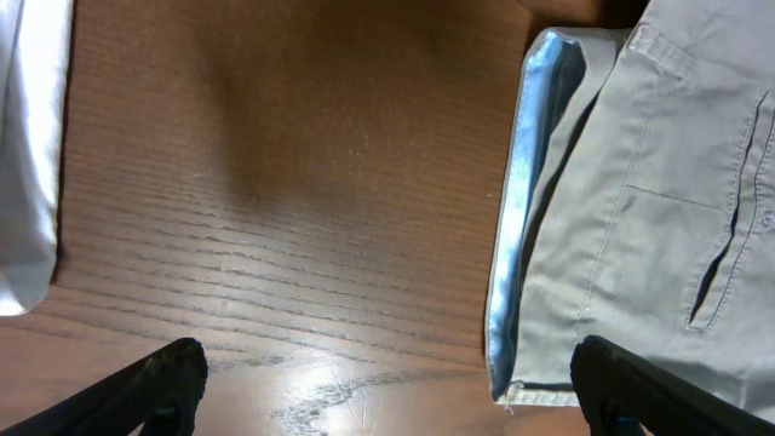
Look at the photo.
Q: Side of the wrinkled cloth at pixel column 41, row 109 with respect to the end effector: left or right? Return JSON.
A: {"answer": "left"}
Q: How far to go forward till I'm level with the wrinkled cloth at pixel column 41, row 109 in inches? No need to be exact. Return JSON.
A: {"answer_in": 3}
